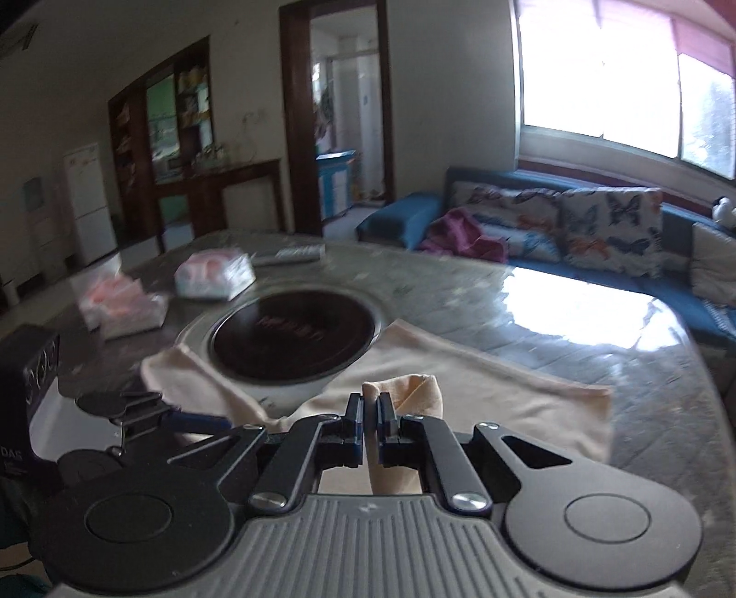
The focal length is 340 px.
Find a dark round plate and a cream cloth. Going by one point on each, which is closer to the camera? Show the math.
Dark round plate: pixel (292, 337), depth ≈ 45.1 cm
Cream cloth: pixel (566, 414), depth ≈ 28.7 cm
Compare the depths: 28.7 < 45.1
Closer: cream cloth
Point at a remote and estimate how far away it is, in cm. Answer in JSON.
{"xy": [302, 254], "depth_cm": 67.8}
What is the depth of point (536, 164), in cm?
184.4
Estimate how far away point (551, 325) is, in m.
0.438
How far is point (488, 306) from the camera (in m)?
0.492
